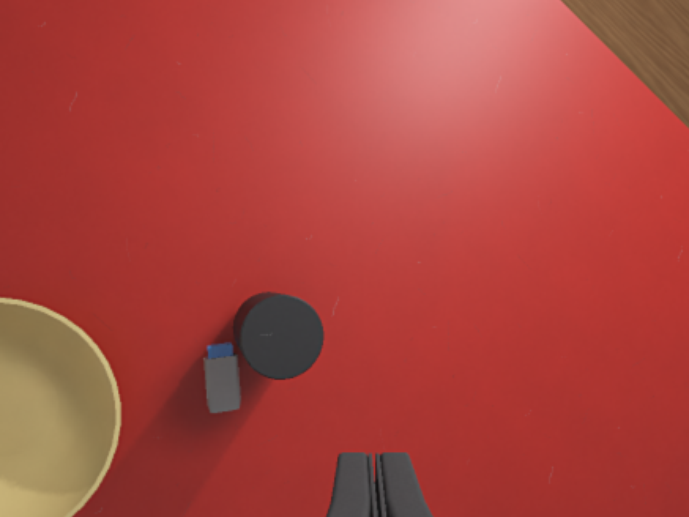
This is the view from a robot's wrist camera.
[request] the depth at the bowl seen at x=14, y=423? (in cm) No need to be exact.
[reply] ~36 centimetres
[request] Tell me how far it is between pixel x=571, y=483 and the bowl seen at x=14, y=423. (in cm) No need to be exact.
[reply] ~46 centimetres
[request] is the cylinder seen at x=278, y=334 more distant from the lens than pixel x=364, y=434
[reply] No
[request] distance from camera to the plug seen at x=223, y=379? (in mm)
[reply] ~387 millimetres
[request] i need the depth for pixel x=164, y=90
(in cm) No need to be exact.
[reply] ~40 centimetres
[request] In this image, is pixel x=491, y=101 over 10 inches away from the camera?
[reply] Yes
